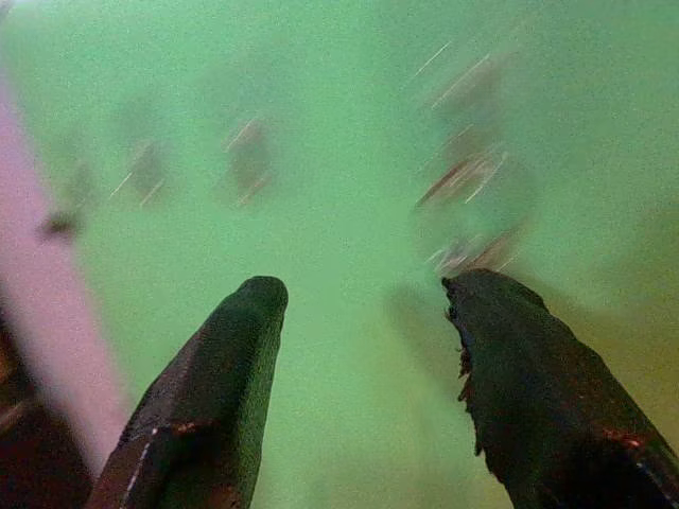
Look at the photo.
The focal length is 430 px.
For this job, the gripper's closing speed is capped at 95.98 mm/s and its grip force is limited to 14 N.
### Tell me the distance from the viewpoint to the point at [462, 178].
approx. 106 mm

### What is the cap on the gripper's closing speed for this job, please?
95.98 mm/s

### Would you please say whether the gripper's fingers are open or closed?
Open, with a gap between them

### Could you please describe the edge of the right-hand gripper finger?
Its inner edge looks ragged and torn, with small jagged bits sticking out.

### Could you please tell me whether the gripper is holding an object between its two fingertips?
No, the space between the two fingertips is empty.

